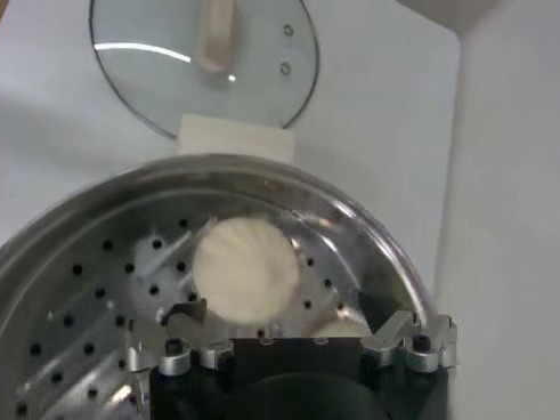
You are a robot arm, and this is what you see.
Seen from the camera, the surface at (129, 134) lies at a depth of 16.6 in.
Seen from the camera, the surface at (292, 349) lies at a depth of 6.2 in.
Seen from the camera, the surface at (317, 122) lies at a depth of 19.8 in.
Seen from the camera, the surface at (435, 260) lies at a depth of 20.9 in.
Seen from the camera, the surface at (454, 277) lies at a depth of 20.3 in.
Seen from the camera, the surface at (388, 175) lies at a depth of 20.8 in.
